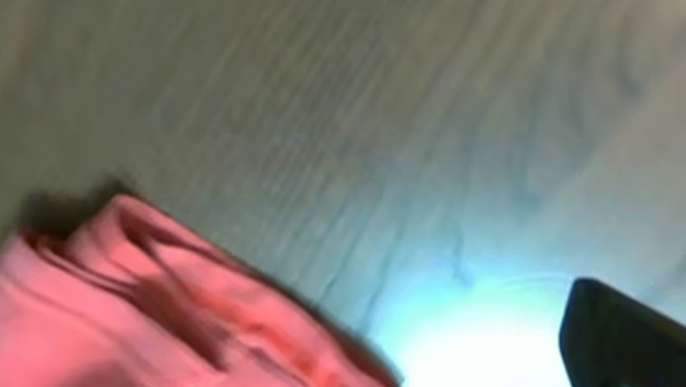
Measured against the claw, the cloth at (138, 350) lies left.
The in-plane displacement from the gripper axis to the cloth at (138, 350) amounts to 4 centimetres left and 11 centimetres down.
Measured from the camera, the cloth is 23 centimetres away.
